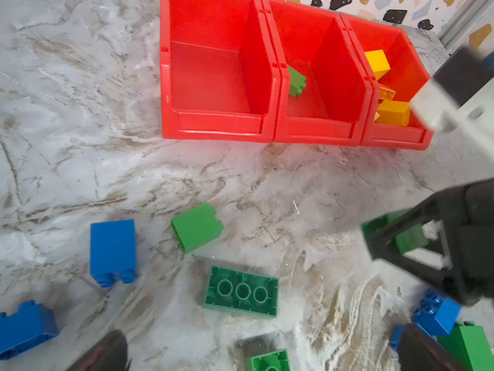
Q1. In a Cartesian frame with y pointing up over the image, would subtracting the y of the small green brick located at (197, 225) from the y of the long dark green lego located at (238, 291) give a negative or positive number?
A. positive B. negative
A1. B.

Q2. If a loop walks image rows from top to bottom, which of the long dark green lego located at (238, 291) or the small green brick located at (197, 225) does it hit first?
A. the small green brick B. the long dark green lego
A2. A.

Q3. A lid slides in horizontally and hides the small green brick located at (197, 225) only after hiding the blue brick located at (112, 256). From which side of the image does it enter: left or right?
A. right B. left
A3. B.

Q4. Trimming a strip off just one side edge, which side, left or right, would you crop to cut out the blue brick located at (112, 256) but keep the small green brick located at (197, 225)?
A. left B. right
A4. A.

